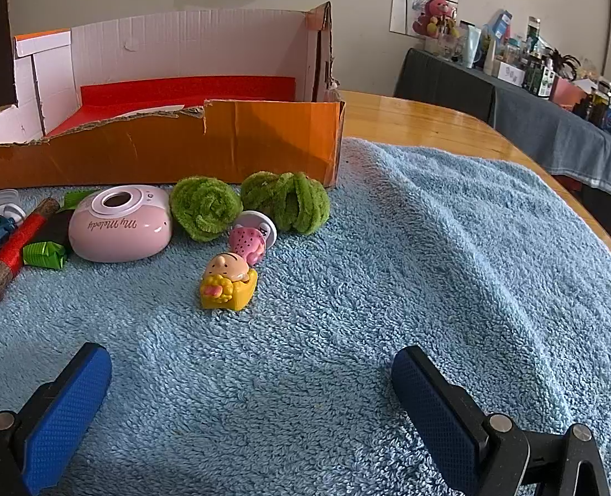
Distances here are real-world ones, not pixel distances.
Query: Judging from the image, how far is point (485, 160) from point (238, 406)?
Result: The distance from point (485, 160) to point (238, 406) is 31.2 centimeters.
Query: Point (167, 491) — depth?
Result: Point (167, 491) appears at a camera distance of 7.0 centimeters.
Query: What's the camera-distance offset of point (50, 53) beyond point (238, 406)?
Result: The extra depth of point (50, 53) over point (238, 406) is 14.0 centimeters.
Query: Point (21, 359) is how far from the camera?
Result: Point (21, 359) appears at a camera distance of 8.9 centimeters.
